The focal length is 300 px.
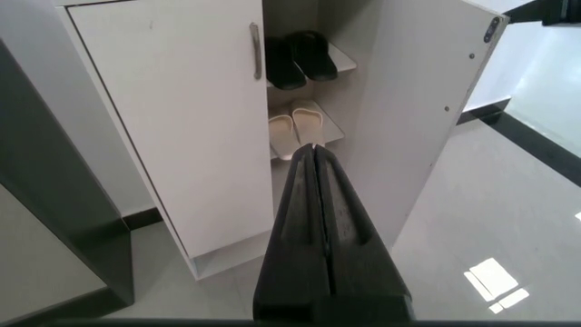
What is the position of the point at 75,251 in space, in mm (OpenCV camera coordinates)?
(-433, 170, 612)

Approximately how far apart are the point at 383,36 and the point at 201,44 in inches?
14.10

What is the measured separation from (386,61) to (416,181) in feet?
0.860

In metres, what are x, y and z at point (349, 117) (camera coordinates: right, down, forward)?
(0.158, -0.131, 0.793)

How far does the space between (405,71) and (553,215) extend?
933mm

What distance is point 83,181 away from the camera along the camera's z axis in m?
0.747

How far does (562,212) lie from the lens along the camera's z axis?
106.9 cm

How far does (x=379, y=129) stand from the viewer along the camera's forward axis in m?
0.702

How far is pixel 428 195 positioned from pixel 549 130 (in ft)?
2.322

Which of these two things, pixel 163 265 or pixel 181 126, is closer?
pixel 181 126

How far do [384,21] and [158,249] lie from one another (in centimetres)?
89.8

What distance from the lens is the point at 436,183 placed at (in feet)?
3.729

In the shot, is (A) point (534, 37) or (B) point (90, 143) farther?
(A) point (534, 37)

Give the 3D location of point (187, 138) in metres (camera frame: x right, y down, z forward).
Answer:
(-0.177, -0.050, 0.526)

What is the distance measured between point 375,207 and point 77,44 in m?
0.740

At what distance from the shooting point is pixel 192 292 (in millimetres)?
876

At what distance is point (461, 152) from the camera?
49.04 inches

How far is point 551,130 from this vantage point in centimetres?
129.7

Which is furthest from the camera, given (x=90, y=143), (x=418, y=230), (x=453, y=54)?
(x=418, y=230)

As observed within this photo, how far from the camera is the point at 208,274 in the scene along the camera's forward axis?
895 millimetres

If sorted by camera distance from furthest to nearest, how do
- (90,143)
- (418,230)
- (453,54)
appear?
(418,230)
(90,143)
(453,54)

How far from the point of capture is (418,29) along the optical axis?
51.4cm

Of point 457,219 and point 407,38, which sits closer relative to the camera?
point 407,38
